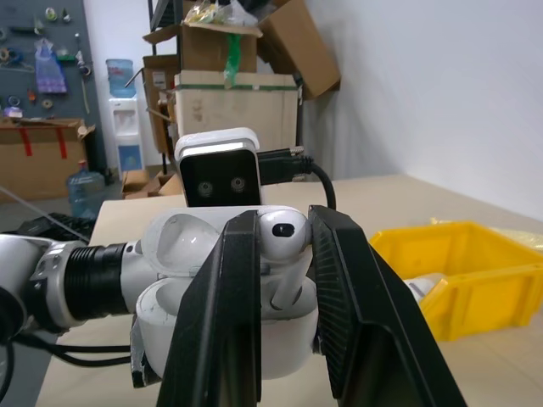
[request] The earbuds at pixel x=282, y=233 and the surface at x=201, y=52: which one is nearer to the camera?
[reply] The earbuds at pixel x=282, y=233
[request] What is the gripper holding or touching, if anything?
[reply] a white earbud
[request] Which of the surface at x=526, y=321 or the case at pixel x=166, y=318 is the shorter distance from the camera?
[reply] The case at pixel x=166, y=318
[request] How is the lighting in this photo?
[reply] The scene is evenly and fairly brightly lit.
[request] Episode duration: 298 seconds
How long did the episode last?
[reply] 298 seconds
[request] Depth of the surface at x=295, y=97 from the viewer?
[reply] ~114.5 cm
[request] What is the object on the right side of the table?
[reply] a yellow plastic bin
